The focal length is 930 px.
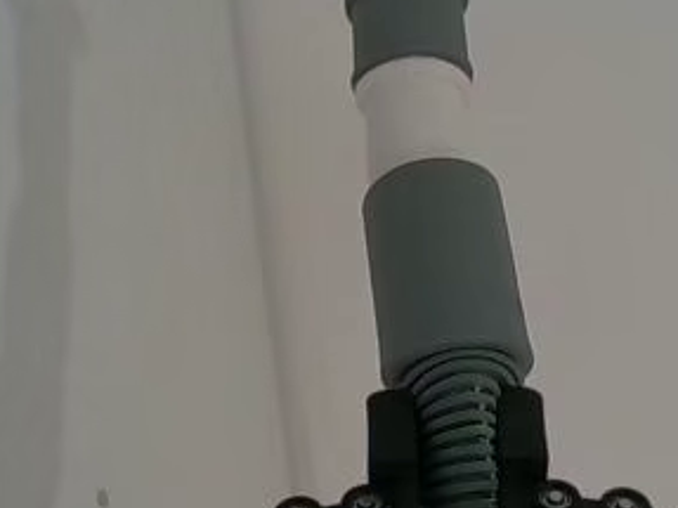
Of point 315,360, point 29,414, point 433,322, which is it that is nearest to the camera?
point 433,322

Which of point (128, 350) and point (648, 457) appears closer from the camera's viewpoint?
point (128, 350)

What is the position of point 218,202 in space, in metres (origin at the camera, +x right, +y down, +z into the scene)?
(-0.042, -0.018, 0.334)

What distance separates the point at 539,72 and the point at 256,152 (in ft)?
0.532

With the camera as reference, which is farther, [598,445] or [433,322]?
[598,445]

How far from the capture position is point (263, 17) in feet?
1.331

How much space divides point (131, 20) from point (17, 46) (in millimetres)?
59

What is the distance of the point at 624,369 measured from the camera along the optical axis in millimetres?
402

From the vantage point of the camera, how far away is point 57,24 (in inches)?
10.81

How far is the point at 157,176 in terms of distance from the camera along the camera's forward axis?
302mm

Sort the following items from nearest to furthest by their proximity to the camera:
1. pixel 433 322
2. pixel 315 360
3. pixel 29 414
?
pixel 433 322 < pixel 29 414 < pixel 315 360

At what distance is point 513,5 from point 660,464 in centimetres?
23.5

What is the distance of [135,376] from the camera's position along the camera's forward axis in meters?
0.269

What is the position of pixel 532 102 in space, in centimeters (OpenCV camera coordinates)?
(9.5, -7.4, 45.1)

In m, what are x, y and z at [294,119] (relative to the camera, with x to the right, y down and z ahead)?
(-0.019, -0.058, 0.409)

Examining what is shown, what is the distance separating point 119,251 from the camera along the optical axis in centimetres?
27.5

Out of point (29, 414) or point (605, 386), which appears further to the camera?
point (605, 386)

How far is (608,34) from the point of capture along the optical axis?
17.55 inches

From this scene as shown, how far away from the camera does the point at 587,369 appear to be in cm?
40.8

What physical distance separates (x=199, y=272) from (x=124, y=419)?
0.067 m

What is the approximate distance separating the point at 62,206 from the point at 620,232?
0.853 ft

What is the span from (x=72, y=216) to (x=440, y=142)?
12.5 centimetres

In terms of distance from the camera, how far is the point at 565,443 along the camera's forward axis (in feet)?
1.325
